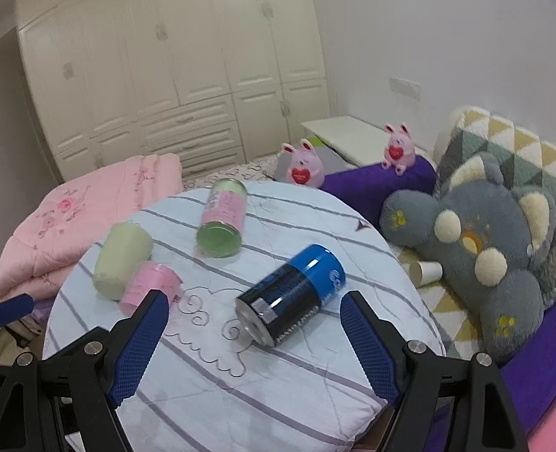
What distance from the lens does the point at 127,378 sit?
0.218 ft

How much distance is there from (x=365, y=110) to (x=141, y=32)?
5.588 feet

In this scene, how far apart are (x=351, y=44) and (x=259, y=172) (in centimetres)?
108.5

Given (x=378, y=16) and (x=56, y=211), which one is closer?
(x=56, y=211)

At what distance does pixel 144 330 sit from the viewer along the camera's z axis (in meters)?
0.086

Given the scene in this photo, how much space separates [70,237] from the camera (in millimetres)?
771

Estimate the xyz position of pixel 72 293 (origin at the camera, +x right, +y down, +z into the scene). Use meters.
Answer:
(-0.351, 0.120, 0.344)

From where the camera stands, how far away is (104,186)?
1141 mm

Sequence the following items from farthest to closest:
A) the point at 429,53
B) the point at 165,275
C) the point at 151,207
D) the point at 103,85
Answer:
the point at 103,85
the point at 429,53
the point at 151,207
the point at 165,275

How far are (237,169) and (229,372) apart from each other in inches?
60.88

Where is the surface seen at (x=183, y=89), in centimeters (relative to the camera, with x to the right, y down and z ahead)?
(-68.7, -102.7, 170.3)

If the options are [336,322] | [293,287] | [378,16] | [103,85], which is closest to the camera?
[293,287]

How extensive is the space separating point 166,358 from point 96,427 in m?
0.252

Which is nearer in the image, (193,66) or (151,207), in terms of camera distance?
(151,207)

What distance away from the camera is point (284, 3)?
150.0cm

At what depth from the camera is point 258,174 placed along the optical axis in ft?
5.233

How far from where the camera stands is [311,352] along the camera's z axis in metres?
0.249

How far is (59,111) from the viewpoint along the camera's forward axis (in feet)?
4.638

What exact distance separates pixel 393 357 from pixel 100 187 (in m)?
1.446

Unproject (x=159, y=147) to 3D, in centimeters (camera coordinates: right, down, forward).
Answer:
(-92.7, -62.8, 187.8)

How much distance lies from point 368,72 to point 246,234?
59.28 inches

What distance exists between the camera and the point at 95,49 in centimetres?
127.7
